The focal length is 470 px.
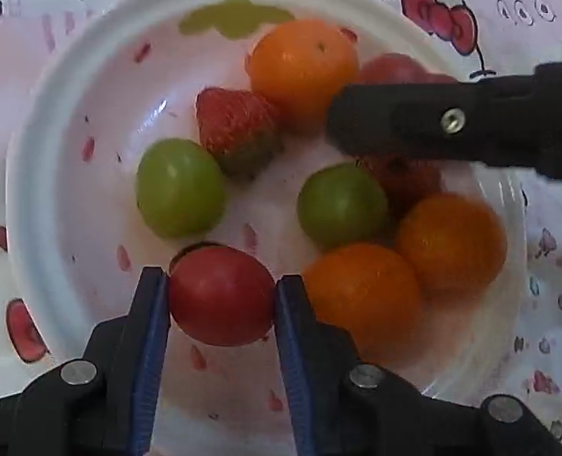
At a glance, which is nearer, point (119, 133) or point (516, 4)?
point (119, 133)

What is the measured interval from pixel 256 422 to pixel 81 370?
7.9cm

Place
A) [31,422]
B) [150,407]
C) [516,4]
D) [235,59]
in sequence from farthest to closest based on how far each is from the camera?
[516,4] > [235,59] > [150,407] > [31,422]

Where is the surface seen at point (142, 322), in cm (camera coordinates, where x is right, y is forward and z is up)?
(-2.9, 9.4, -2.0)

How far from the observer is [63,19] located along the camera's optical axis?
0.497ft

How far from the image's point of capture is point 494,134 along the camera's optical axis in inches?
3.72

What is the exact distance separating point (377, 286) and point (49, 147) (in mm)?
114

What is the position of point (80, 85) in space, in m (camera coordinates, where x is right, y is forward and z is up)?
(-0.070, 0.147, 0.049)

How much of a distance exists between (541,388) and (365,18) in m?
0.19

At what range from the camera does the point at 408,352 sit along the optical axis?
0.561ft

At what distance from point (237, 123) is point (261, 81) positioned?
0.90 inches

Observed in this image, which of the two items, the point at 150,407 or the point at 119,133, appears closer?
the point at 150,407

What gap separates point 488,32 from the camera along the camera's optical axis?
21.9cm

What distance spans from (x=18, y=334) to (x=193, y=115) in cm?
10.5

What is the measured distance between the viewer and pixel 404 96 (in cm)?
11.2

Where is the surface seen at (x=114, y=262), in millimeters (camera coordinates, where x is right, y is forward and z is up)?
(-56, 150, -12)

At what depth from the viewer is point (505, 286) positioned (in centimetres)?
17.5

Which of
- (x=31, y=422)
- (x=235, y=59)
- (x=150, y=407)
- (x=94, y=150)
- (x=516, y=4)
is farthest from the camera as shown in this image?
(x=516, y=4)

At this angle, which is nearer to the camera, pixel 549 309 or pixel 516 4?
pixel 549 309

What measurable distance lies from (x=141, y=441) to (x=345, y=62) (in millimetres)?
143

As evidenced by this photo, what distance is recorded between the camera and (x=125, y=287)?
0.15 m

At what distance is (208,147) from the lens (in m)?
0.16

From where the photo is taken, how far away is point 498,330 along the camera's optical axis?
0.546 ft
